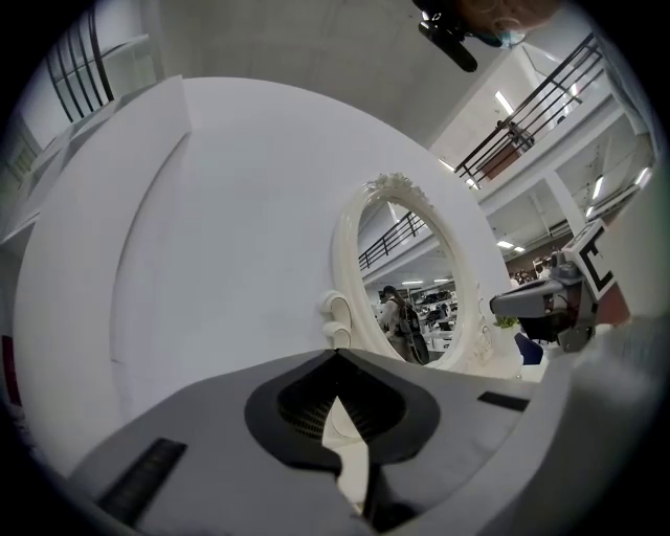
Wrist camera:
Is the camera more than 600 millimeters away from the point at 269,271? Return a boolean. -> false
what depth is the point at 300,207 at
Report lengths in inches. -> 16.9 inches
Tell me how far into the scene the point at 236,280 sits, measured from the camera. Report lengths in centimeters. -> 31.6 centimeters
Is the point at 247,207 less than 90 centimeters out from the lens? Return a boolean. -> true
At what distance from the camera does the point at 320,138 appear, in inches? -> 23.3 inches
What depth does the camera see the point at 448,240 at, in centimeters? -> 56.6 centimeters
